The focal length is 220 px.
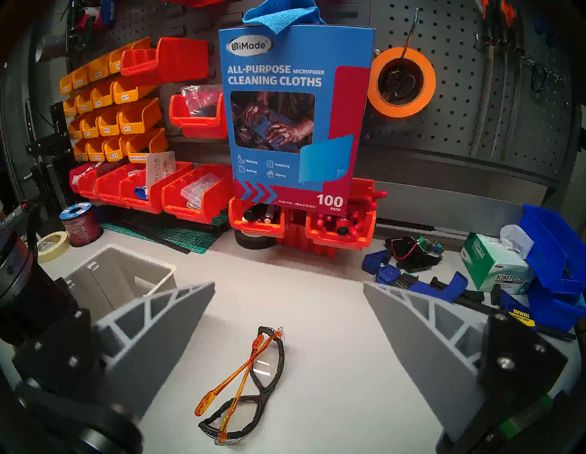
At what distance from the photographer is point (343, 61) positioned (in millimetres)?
221

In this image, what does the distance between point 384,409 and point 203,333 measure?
0.897 ft

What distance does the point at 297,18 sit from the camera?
8.36 inches

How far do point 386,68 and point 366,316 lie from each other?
41.4 centimetres

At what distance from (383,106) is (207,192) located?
0.341 m

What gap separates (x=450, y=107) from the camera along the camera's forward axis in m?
0.354

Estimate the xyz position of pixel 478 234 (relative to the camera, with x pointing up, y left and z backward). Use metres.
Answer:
(-0.021, -0.401, -0.420)

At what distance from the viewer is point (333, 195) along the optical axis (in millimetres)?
317

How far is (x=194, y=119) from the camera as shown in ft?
1.132

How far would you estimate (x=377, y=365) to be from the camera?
0.285 m

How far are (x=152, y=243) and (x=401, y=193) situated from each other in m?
0.582

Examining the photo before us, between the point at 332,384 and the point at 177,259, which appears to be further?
the point at 177,259

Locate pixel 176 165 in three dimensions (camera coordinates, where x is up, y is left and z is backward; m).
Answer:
(0.156, 0.294, -0.562)

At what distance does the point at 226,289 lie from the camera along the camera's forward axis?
0.406 m

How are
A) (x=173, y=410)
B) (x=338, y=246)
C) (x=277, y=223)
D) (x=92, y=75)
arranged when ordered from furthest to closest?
(x=92, y=75), (x=277, y=223), (x=338, y=246), (x=173, y=410)

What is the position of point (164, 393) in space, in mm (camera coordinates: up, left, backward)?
(-219, 161, -246)

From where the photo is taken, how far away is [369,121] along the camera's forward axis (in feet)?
1.355

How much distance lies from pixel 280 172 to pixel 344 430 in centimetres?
33.6

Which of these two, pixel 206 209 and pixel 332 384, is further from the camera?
pixel 206 209

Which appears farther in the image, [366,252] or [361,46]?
[366,252]

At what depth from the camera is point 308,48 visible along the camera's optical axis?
221 millimetres

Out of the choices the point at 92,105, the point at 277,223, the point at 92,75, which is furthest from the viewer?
the point at 92,105

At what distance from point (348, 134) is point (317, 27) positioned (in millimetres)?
124
